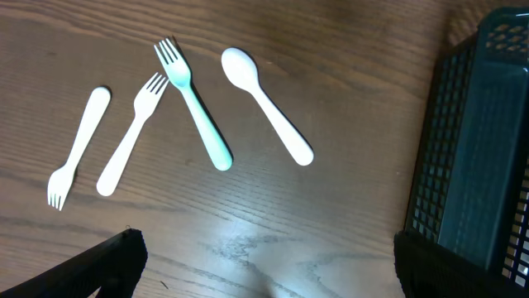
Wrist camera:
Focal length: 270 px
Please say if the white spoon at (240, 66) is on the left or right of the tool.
Pretty sure it's left.
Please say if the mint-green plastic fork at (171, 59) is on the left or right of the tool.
Pretty sure it's left.
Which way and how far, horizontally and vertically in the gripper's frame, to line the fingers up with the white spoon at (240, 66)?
Move the gripper 3.0 cm left and 2.2 cm up.
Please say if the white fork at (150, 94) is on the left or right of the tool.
Pretty sure it's left.
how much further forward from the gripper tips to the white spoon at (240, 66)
24.4 cm forward.
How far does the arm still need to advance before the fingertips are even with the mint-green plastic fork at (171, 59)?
Roughly 25.0 cm ahead of the tips.
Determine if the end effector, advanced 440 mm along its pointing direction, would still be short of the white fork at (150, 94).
nope
